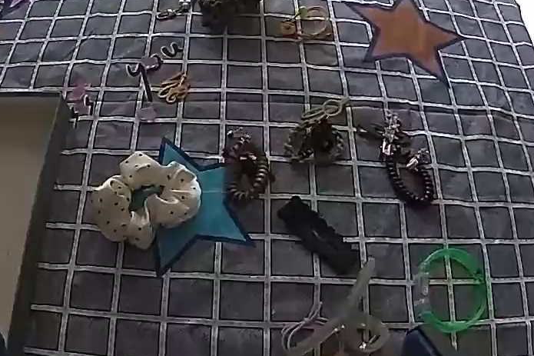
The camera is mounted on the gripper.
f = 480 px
Estimate the physical length of the scrunchie from the picture. In cm, please.
Answer: 9.3
Any idea how wide the scrunchie is, in cm?
Answer: 6.4
How far does the camera sit from the scrunchie, in cm?
Answer: 41.2
